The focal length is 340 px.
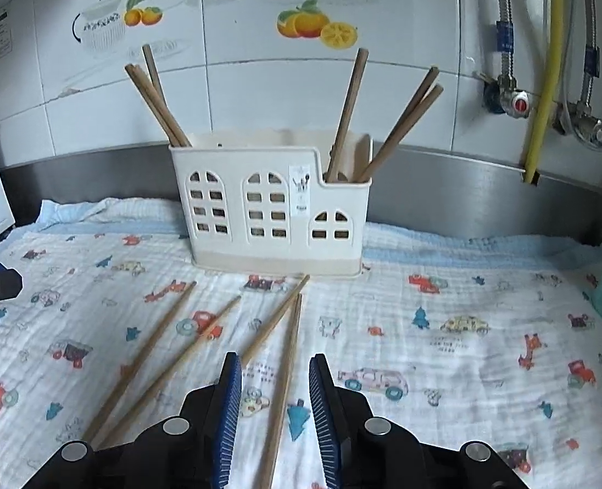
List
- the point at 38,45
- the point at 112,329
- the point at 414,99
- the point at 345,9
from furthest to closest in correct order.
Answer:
the point at 38,45 > the point at 345,9 > the point at 112,329 > the point at 414,99

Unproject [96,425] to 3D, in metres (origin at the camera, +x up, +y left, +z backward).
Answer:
(-0.134, 0.152, -0.193)

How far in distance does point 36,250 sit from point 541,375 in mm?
667

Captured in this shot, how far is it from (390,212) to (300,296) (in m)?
0.20

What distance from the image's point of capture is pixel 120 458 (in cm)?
6.0

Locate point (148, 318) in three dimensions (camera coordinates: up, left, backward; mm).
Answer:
(-69, 147, -298)

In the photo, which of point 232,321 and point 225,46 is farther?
point 225,46

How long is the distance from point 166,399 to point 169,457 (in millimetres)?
190

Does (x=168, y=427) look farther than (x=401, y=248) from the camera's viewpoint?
No

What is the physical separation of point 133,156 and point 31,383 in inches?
13.89

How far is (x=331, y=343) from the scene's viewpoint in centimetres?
27.8

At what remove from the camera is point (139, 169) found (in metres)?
0.46

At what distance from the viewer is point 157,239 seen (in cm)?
42.9

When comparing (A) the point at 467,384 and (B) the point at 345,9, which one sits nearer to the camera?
(A) the point at 467,384

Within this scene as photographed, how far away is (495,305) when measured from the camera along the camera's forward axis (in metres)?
0.31

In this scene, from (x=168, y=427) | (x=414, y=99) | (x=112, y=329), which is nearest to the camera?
(x=168, y=427)

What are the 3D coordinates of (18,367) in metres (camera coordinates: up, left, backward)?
(-0.113, 0.271, -0.225)

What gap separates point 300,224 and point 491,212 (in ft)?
0.93

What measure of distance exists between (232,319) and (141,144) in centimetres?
32.2

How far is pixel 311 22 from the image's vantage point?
35.9 cm

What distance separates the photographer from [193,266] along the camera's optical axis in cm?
37.3

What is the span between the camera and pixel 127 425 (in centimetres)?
19.7

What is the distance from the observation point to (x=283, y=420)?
211 millimetres
